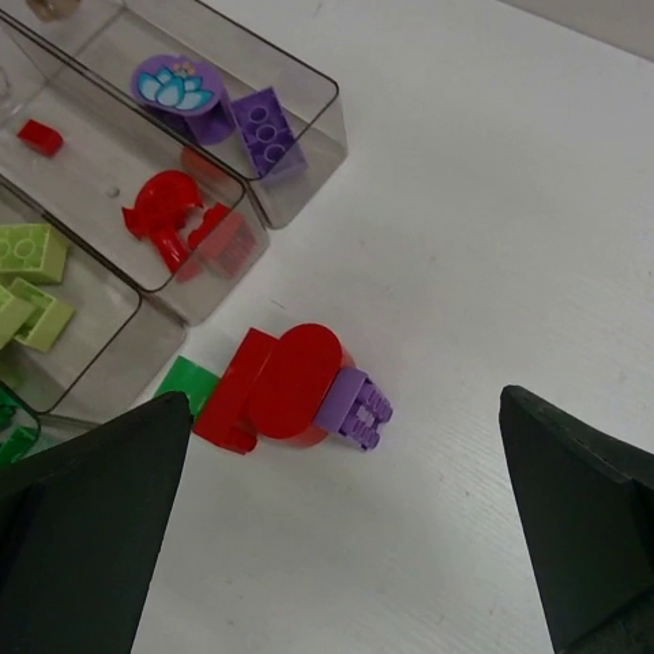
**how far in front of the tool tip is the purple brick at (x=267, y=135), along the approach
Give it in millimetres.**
roughly 239 millimetres

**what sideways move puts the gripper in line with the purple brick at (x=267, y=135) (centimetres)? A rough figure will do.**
5 centimetres left

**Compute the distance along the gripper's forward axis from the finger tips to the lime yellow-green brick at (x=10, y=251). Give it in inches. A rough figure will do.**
roughly 7 inches

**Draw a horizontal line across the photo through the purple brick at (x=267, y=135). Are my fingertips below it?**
yes

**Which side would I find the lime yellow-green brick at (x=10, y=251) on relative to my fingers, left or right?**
left

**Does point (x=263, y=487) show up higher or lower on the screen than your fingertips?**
lower

